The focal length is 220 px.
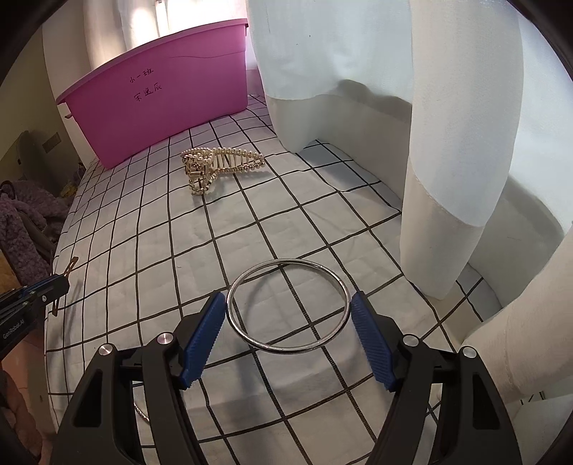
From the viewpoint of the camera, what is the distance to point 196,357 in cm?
7.1

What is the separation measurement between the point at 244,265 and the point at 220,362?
0.071 m

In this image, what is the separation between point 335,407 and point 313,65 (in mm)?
291

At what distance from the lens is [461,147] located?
67 millimetres

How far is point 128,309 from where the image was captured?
0.455 ft

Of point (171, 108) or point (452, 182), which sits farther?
point (171, 108)

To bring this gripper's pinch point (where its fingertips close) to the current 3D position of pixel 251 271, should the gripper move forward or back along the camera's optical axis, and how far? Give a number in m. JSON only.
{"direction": "forward", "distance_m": 0.025}

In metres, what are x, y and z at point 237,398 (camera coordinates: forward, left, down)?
(0.104, 0.030, 0.091)

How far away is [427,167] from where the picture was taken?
9.4cm

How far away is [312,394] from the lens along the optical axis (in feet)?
0.342

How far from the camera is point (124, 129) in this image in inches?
10.03

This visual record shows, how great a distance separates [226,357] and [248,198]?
0.140 meters

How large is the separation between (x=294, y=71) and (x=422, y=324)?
25.2 centimetres

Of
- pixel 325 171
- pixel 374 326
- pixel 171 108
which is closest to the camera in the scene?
pixel 374 326

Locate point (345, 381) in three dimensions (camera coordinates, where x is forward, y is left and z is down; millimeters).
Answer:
(107, -33, 80)

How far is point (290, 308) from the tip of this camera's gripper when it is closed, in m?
0.010

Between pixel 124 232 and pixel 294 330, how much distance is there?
202mm

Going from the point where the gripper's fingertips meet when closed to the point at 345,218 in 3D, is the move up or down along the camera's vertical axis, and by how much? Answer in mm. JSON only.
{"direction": "up", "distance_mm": 58}

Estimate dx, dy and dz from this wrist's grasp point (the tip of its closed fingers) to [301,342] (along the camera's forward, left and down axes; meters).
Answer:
(-0.005, -0.007, 0.023)

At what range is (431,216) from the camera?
3.98 inches

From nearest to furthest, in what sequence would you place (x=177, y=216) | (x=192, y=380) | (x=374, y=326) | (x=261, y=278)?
(x=192, y=380)
(x=374, y=326)
(x=261, y=278)
(x=177, y=216)

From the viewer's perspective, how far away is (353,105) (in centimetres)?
20.5

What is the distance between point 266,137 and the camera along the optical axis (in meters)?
0.280

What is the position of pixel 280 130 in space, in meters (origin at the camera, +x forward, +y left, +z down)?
(0.245, 0.010, -0.140)

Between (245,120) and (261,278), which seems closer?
(261,278)

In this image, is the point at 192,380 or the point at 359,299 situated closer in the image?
the point at 192,380

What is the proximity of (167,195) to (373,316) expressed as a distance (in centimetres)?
23.5
